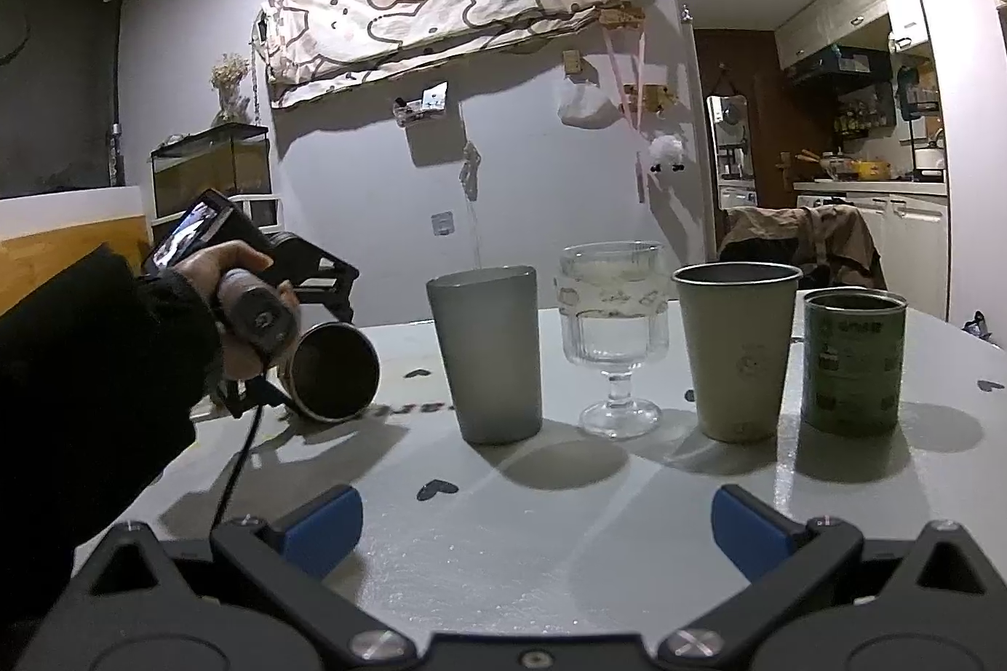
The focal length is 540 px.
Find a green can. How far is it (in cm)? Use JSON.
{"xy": [855, 331], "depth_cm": 28.8}
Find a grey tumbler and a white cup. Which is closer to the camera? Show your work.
Grey tumbler: at (483, 311), depth ≈ 33.5 cm
White cup: at (733, 305), depth ≈ 29.1 cm
Depths: 29.1 < 33.5
Closer: white cup
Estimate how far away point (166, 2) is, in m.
1.164
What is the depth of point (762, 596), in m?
0.065
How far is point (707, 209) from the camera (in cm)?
127.6
